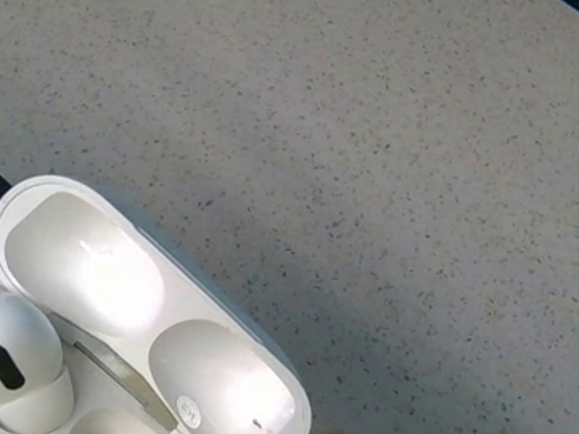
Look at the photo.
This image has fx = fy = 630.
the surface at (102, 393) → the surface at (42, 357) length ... 15 mm
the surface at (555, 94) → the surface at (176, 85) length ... 307 mm
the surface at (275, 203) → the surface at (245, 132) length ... 66 mm
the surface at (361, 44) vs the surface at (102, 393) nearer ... the surface at (102, 393)
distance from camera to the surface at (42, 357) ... 84 mm
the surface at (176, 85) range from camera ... 480 mm
